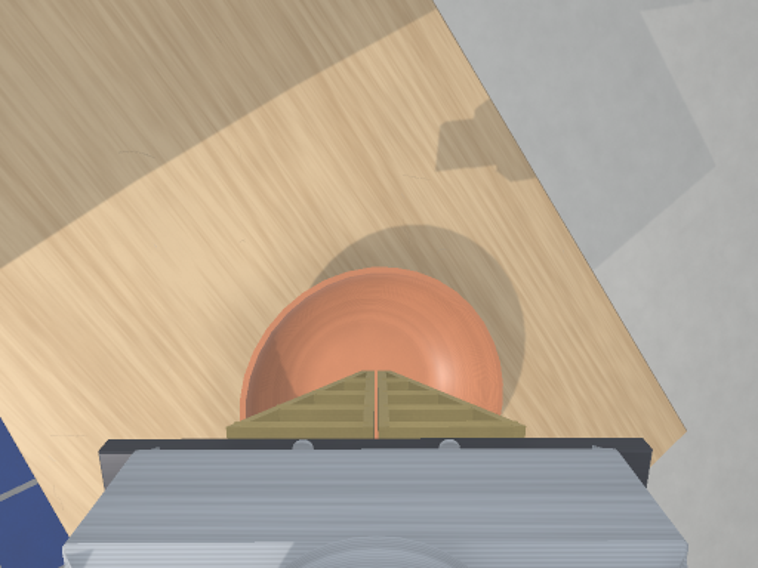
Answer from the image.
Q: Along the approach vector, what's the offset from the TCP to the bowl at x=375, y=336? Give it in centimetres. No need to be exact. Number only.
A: 14
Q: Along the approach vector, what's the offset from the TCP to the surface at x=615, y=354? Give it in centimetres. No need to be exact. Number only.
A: 19
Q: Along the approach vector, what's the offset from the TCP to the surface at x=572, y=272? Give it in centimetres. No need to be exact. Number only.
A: 19
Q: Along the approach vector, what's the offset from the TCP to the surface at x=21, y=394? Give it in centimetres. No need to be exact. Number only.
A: 9
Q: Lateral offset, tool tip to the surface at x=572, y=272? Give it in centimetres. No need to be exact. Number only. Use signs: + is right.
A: 13
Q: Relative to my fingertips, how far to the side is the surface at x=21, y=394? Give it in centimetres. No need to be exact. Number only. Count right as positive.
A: -18
